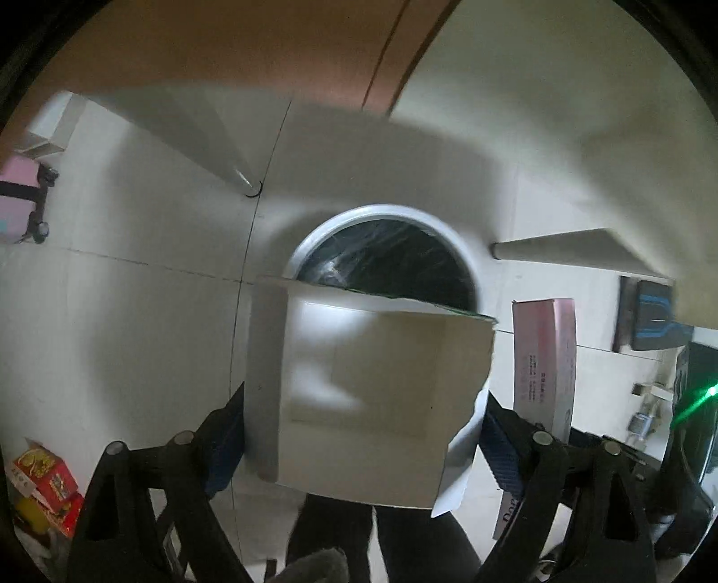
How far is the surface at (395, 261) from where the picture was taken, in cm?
Roughly 42.5 cm.
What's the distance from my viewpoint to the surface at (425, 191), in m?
Roughly 0.551 m.
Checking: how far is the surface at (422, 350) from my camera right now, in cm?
Roughly 8.8 cm.
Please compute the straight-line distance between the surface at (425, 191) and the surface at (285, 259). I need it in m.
Roughly 0.330 m.
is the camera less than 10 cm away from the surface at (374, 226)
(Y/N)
N.
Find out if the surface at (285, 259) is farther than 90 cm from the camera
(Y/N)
N.
